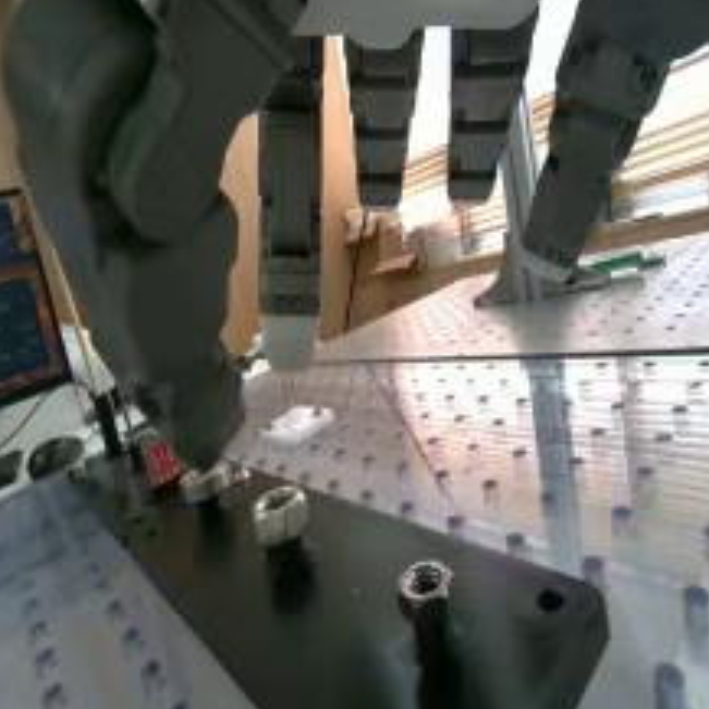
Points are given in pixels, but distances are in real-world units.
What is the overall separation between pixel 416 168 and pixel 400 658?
321.2 centimetres

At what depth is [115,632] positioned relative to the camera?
0.164m

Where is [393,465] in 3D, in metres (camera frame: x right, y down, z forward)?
(0.019, 0.041, 0.220)

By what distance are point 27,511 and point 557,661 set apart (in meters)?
0.365

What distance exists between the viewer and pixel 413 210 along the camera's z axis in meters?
3.164

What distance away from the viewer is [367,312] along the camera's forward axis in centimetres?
343.6

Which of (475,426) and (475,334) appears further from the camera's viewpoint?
(475,334)

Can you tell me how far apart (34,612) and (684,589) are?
240 mm

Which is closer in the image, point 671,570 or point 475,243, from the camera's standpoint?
point 671,570

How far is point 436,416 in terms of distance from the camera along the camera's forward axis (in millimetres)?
261

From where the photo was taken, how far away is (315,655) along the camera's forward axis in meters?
0.119

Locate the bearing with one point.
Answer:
(214, 481)

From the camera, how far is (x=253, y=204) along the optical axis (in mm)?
2884

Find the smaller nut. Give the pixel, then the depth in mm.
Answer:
(423, 583), 110 mm

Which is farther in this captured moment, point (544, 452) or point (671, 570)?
point (544, 452)

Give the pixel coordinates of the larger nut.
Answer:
(282, 514)

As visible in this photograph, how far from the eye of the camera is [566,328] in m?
0.346

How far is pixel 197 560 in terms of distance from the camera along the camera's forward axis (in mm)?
178

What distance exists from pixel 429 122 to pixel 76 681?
124.28 inches

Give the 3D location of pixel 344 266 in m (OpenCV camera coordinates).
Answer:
(-0.076, -0.509, 3.431)
